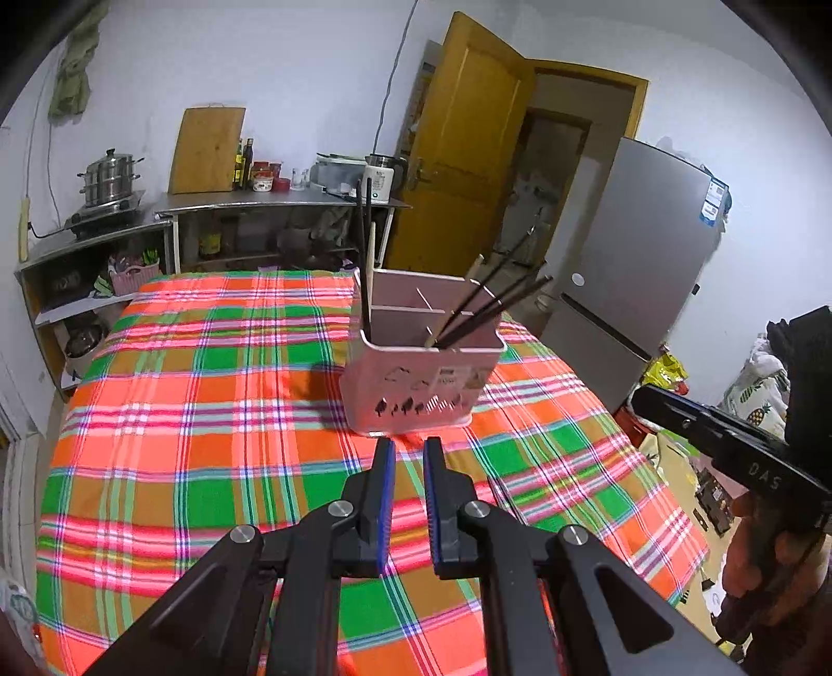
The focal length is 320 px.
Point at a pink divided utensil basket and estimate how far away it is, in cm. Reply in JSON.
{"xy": [400, 386], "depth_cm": 29.9}
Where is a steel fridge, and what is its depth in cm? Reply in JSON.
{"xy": [622, 289], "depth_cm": 102.7}
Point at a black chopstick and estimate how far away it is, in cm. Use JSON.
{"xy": [481, 317], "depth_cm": 26.0}
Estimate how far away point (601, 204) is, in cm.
99.5
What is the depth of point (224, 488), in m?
0.225
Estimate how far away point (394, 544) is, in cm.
23.5
